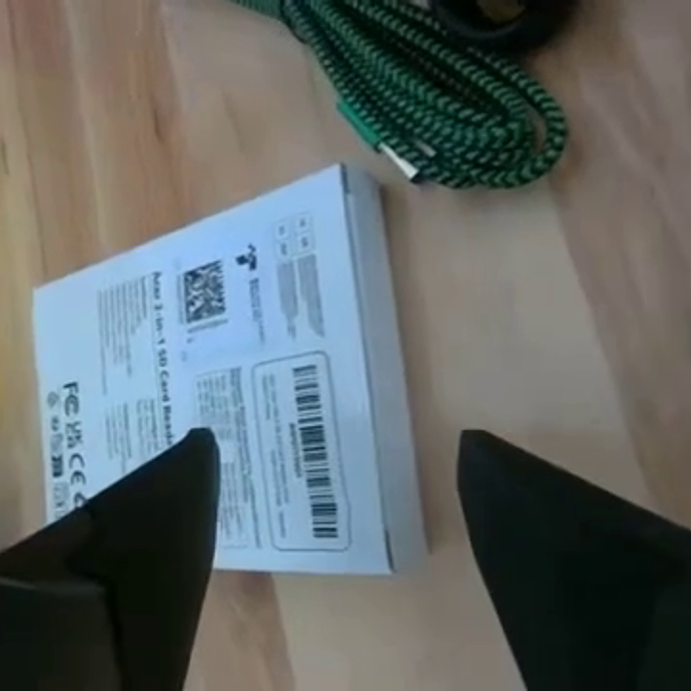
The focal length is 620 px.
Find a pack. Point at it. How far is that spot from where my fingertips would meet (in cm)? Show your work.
Where the fingertips would meet: pixel (344, 460), depth ≈ 11.0 cm
Pack: pixel (225, 375), depth ≈ 14.5 cm
Forward = object depth − fingertip depth = 14.5 − 11.0 = 3.5 cm
Right of the fingertips ≈ -2.4 cm
Down from the fingertips ≈ -1.4 cm
Total distance = √(forward² + right² + down²) = √(3.5² + (-2.4)² + (-1.4)²) = 4.5 cm
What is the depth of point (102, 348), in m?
0.171
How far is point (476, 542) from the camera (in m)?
0.097
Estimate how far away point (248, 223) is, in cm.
14.4
